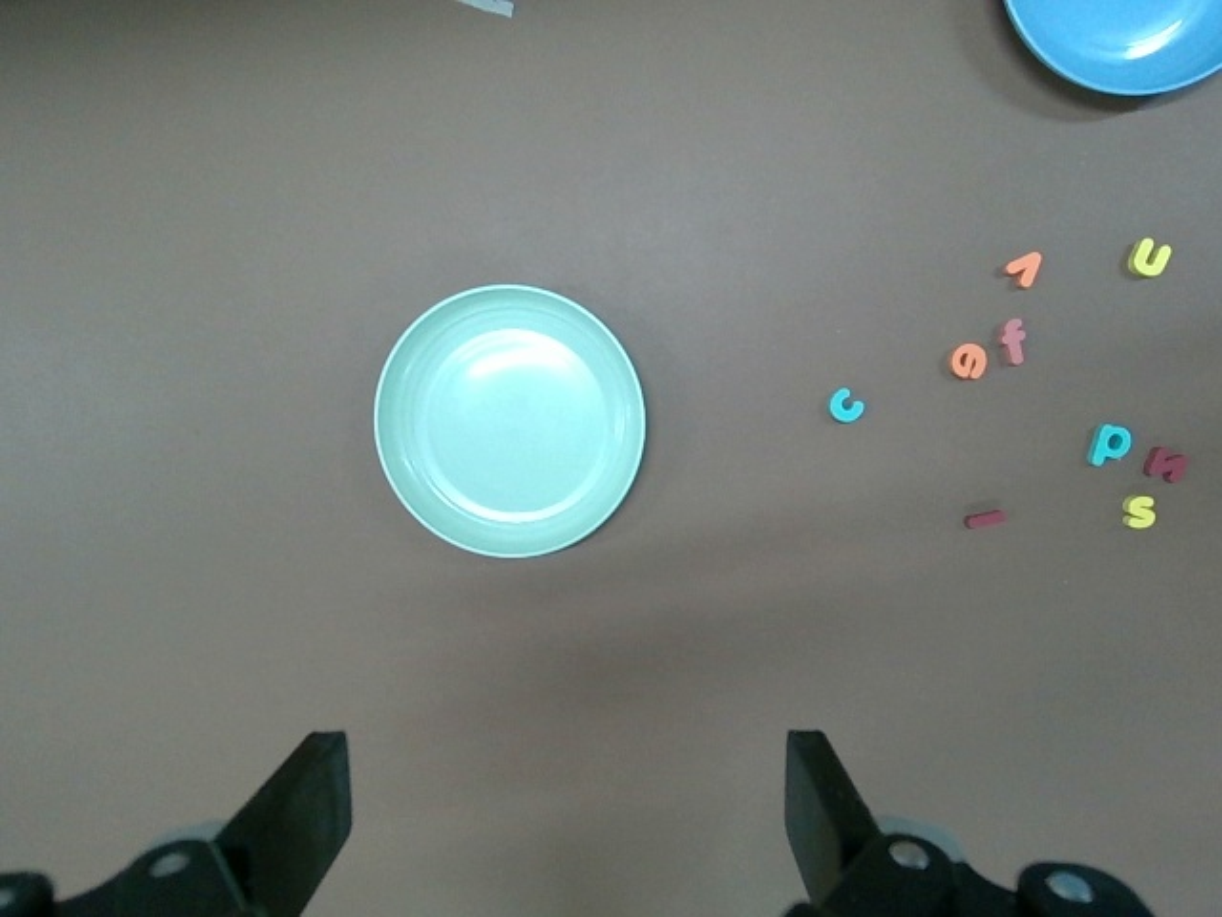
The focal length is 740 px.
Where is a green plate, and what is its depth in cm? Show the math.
Position in the image: (510, 419)
Edges: (375, 421), (646, 421)
Size in pixels = 646 - 375 = 271 px
Actual size ~ 19.7 cm
Distance from the camera = focal length * actual size / size in pixels = 740 * 19.7 / 271 = 53.8 cm
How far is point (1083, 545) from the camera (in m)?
0.564
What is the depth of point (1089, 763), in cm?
58.4
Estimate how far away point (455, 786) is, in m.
0.595
